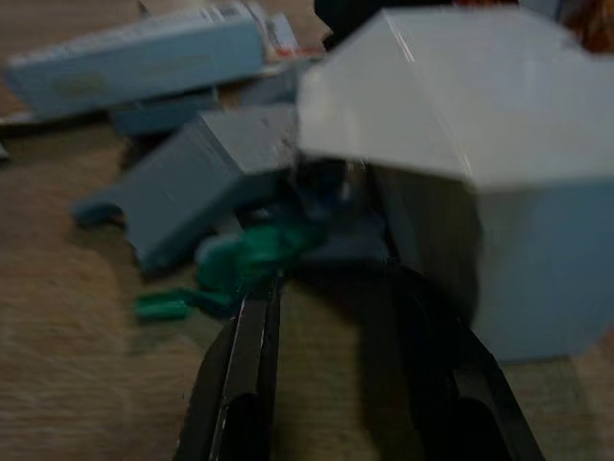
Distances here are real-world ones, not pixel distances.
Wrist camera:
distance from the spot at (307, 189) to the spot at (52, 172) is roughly 5.0 inches
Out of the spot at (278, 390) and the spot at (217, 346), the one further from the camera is the spot at (278, 390).
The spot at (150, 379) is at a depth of 4.0 inches.
